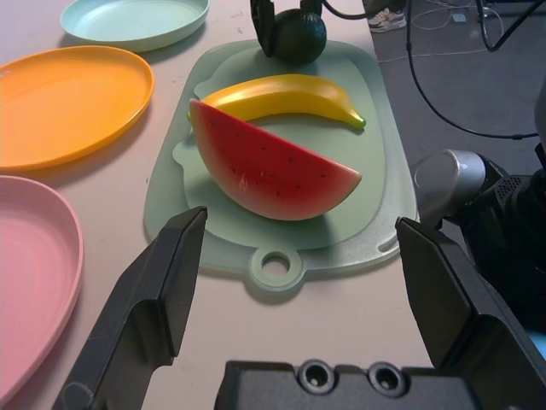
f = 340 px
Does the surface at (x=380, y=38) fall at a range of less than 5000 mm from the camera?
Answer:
Yes
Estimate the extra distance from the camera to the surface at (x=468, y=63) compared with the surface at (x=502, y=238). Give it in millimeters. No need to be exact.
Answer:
Estimated 1505 mm.
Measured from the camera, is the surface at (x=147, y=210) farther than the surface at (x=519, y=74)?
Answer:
No
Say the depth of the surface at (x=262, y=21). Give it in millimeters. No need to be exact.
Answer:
Roughly 360 mm.
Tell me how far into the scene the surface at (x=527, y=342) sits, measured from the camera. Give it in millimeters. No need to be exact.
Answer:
About 71 mm from the camera.
